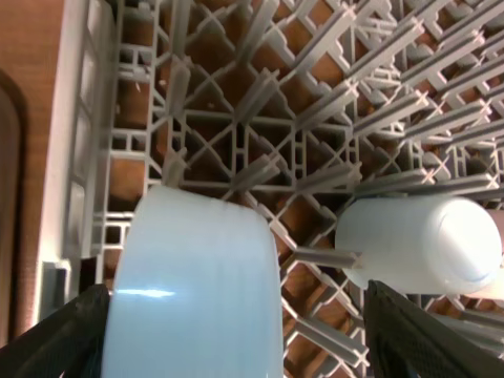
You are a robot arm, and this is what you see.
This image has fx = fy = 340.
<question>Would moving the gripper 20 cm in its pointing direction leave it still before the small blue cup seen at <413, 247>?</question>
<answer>No</answer>
